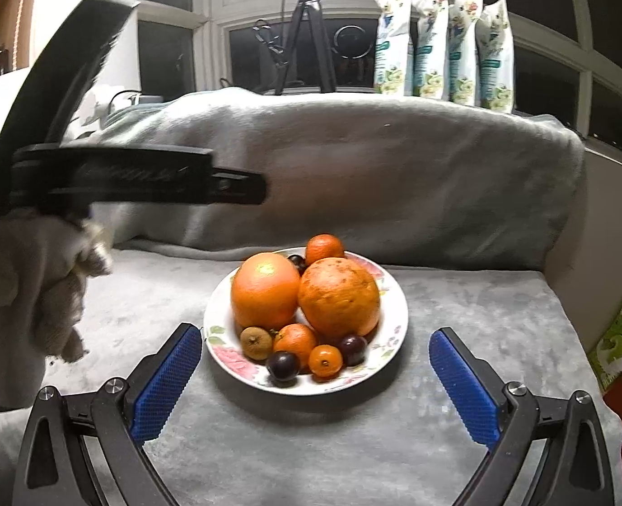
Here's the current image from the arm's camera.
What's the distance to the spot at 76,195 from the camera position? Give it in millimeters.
I'd say 65 mm.
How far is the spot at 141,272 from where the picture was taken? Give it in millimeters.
About 337 mm.
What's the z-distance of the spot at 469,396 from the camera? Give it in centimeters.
About 7.4 cm from the camera.
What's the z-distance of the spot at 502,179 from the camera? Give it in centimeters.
25.1 cm from the camera.
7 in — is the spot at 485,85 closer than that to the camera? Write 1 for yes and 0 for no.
0
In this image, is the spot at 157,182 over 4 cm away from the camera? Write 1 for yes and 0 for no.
1
